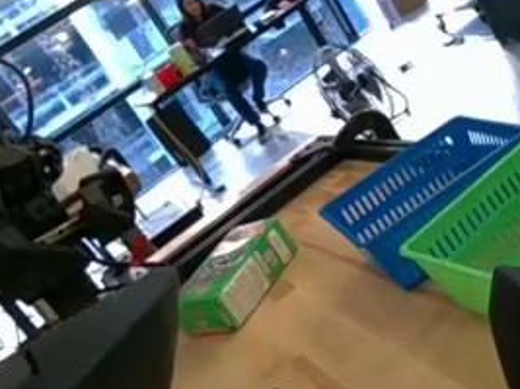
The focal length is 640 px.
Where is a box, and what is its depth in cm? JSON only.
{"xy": [224, 290], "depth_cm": 56.2}
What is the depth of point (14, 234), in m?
0.529
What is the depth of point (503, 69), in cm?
339.6
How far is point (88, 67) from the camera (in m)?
4.048
